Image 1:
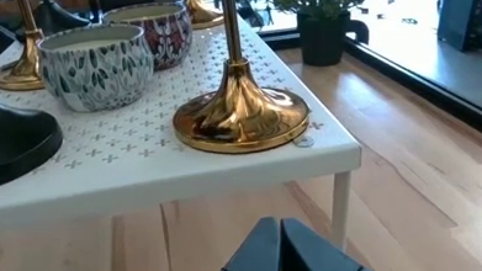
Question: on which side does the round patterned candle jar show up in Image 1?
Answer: Left

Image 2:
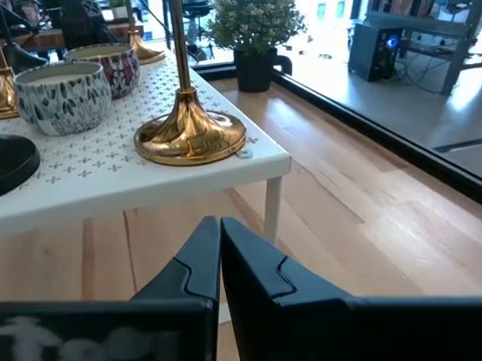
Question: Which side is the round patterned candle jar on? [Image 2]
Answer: Left

